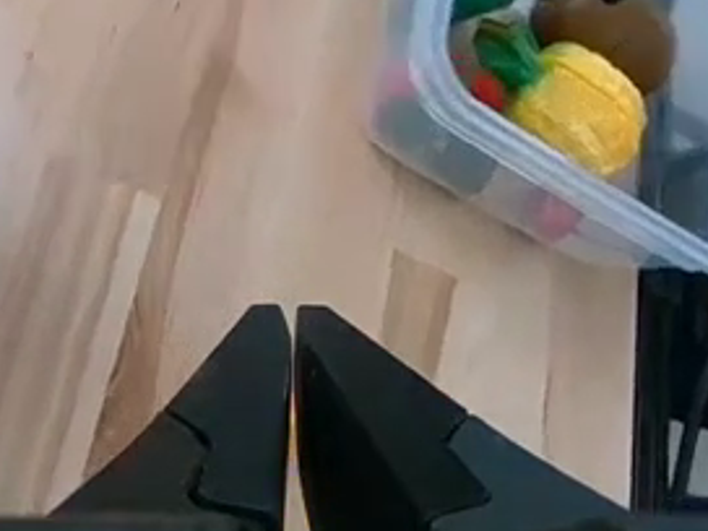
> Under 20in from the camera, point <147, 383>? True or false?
True
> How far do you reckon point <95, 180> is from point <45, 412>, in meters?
Approximately 0.074m
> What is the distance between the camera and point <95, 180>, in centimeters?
Approximately 26.3cm
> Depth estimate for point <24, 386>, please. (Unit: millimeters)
Approximately 237mm
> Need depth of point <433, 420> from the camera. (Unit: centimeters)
Approximately 7.7cm
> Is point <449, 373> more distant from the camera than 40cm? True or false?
False
